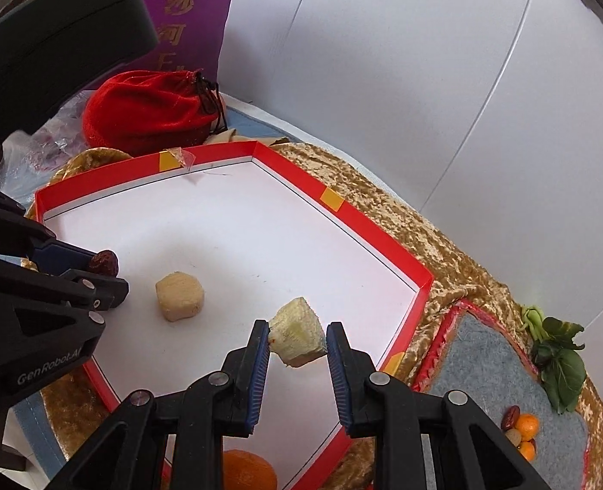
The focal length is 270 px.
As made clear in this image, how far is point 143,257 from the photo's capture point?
162 mm

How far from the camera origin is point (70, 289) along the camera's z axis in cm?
7.2

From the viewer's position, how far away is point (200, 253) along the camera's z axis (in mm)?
186

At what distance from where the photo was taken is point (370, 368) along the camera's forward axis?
84 millimetres

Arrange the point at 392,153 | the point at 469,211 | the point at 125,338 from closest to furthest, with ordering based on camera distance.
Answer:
the point at 125,338 < the point at 469,211 < the point at 392,153

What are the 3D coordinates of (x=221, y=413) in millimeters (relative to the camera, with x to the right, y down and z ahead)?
(-23, 49, 63)

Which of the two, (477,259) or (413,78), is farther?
(477,259)

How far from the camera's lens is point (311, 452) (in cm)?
11.4

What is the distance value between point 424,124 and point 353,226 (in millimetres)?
224

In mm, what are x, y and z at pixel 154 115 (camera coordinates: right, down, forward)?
(-150, -136, 219)

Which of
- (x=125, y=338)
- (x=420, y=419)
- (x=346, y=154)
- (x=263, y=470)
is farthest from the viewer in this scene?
(x=346, y=154)

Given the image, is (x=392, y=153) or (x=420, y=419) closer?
(x=420, y=419)

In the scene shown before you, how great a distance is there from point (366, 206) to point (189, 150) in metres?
0.23

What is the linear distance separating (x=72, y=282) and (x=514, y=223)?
47.9 centimetres

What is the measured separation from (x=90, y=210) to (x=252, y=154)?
8.12 inches

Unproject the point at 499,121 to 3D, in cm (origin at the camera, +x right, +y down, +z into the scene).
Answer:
(28.3, -18.2, 26.9)

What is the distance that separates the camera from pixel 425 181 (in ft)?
1.24

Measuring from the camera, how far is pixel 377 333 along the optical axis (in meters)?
0.20

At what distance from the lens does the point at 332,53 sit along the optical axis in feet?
1.25

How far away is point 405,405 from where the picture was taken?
0.203 ft

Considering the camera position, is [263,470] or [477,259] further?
[477,259]

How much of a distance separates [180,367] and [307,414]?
7.8 cm

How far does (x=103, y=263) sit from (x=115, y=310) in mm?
31
